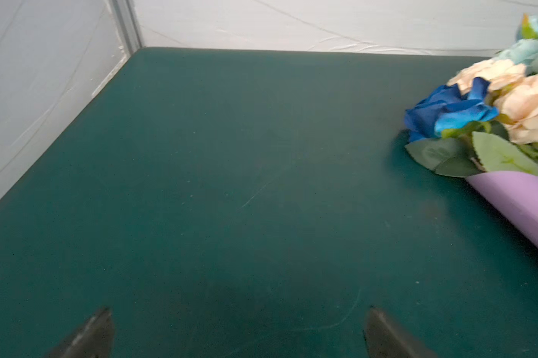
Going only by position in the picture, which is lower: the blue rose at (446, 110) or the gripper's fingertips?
The gripper's fingertips.

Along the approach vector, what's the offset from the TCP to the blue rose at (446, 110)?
Approximately 0.175 meters.

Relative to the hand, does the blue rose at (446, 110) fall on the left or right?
Right.

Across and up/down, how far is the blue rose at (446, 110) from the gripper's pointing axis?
Right: 0.195 meters and up: 0.037 meters.

